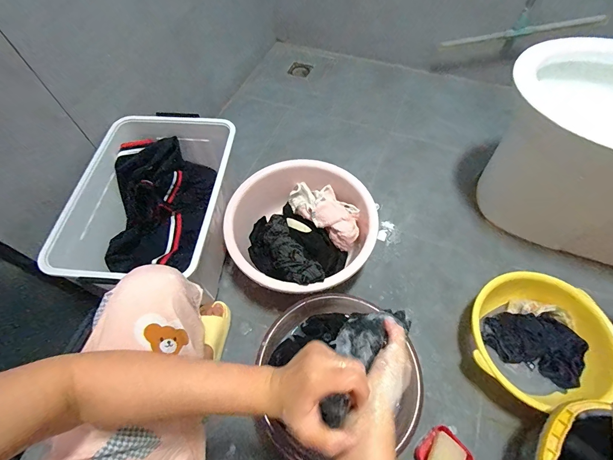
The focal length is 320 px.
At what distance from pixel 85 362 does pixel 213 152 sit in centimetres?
65.7

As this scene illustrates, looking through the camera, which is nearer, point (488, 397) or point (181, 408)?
point (181, 408)

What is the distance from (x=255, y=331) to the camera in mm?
827

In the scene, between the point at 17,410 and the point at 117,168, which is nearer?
the point at 17,410

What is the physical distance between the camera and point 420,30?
4.525ft

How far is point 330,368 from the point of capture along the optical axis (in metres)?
0.317

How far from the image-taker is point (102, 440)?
37.2cm

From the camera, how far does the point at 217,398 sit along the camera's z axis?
348 mm

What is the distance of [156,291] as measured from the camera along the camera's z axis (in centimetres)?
41.2

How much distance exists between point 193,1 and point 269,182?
2.292 ft

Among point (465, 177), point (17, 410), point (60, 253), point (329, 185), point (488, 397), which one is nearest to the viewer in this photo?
point (17, 410)

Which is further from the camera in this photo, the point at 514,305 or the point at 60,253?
the point at 514,305

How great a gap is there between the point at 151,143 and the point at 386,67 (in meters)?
1.108

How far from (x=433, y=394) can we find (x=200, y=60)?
4.022 feet

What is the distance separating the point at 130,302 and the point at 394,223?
30.34 inches

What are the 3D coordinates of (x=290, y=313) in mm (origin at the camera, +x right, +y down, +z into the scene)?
(-37, 189, 736)

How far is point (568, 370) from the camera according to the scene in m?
0.741

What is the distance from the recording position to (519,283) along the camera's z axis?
0.760 metres

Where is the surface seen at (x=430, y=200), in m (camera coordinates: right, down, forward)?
(0.406, -0.098, 1.060)

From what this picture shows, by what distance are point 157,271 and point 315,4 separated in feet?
4.523

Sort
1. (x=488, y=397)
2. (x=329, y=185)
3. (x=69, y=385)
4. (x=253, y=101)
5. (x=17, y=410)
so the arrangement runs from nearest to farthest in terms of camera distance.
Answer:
(x=17, y=410)
(x=69, y=385)
(x=488, y=397)
(x=329, y=185)
(x=253, y=101)

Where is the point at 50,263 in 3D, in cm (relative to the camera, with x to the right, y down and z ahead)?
(-51.3, 6.7, 63.8)

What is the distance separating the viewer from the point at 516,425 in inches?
27.82
